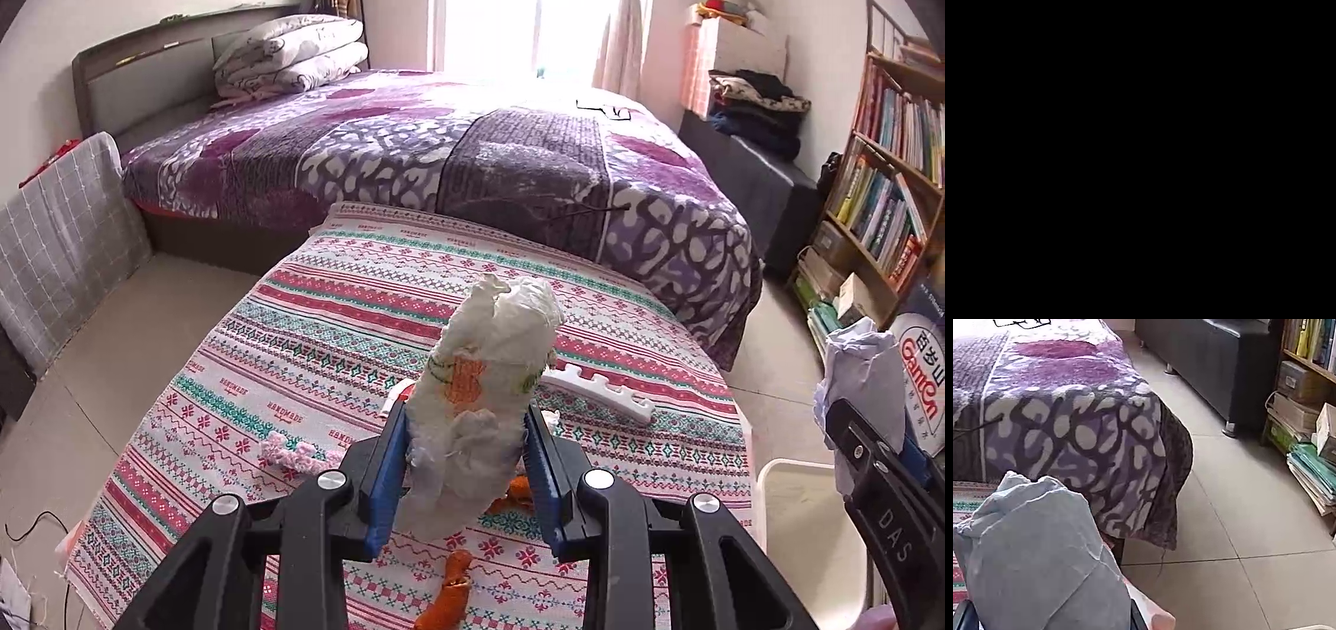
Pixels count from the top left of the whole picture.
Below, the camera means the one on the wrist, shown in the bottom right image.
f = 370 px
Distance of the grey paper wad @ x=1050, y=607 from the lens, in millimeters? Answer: 90
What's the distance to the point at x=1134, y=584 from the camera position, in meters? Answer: 0.697
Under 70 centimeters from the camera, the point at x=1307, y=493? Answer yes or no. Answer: no
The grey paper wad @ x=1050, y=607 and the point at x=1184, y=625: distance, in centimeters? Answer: 60.0
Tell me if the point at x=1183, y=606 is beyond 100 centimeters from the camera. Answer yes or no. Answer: no
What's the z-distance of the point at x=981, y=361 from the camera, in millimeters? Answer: 672
